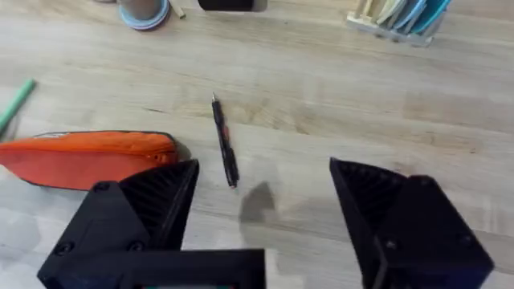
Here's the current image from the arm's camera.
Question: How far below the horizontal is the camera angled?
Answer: approx. 76 degrees

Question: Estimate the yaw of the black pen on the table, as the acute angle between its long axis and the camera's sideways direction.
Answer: approx. 77 degrees

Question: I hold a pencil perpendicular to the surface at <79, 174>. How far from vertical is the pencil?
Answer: approx. 53 degrees

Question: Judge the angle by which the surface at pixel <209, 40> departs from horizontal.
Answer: approx. 0 degrees

